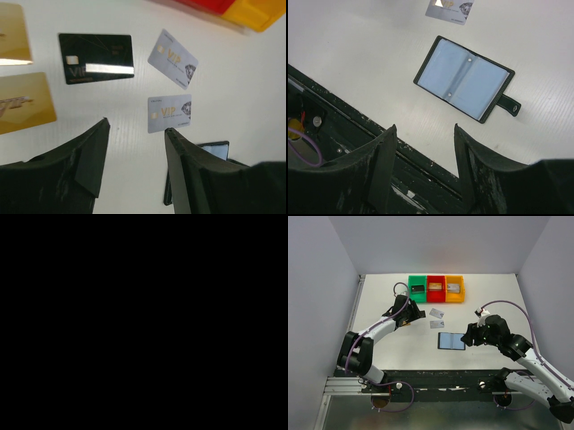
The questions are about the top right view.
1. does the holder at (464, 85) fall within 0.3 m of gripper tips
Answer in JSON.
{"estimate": true}
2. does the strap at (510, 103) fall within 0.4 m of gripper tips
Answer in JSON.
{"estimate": true}
